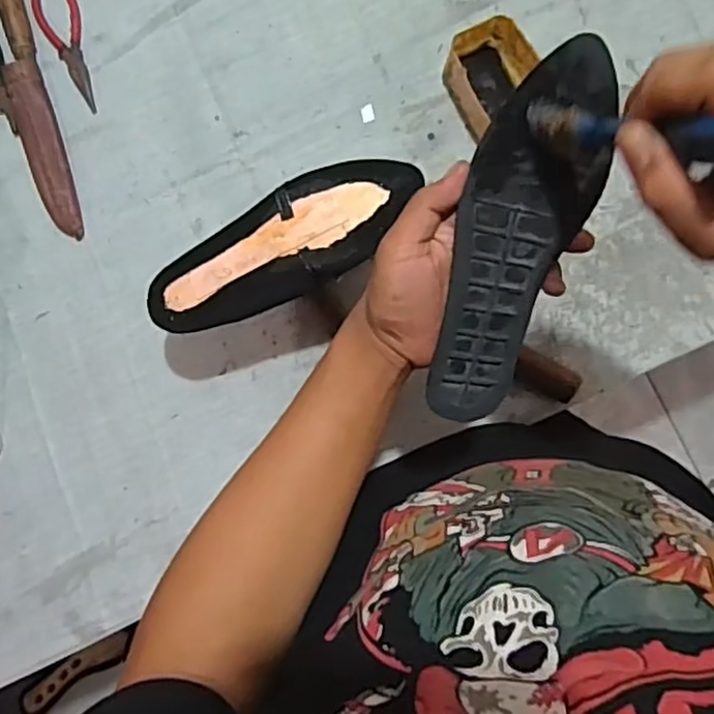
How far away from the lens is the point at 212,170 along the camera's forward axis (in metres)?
0.707

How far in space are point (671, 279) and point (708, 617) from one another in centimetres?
49.8

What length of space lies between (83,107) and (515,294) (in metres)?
0.535

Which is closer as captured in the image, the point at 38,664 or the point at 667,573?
the point at 667,573

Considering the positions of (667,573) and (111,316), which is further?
(111,316)

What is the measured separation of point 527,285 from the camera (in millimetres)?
425

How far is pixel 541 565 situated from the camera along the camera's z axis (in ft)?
1.104

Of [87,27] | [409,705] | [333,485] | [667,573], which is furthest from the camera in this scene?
[87,27]

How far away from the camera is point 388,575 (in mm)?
379

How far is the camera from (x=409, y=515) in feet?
1.394

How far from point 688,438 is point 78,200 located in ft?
4.381

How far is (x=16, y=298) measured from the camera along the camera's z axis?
0.713 meters

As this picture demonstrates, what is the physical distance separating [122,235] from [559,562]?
1.817 ft

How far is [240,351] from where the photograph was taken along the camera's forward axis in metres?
0.710

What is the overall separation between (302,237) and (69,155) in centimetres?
34.2

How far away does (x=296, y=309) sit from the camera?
0.705 metres

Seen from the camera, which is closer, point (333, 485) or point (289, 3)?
point (333, 485)

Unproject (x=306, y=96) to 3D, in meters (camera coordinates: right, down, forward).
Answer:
(-0.055, -0.281, 0.702)

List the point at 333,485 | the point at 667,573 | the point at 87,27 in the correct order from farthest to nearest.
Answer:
1. the point at 87,27
2. the point at 333,485
3. the point at 667,573

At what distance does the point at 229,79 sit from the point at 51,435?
42.4 cm

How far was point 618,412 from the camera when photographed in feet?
4.719

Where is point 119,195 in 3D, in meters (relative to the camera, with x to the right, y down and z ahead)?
(-0.256, -0.175, 0.703)

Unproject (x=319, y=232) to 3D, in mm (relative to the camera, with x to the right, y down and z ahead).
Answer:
(-30, -98, 522)
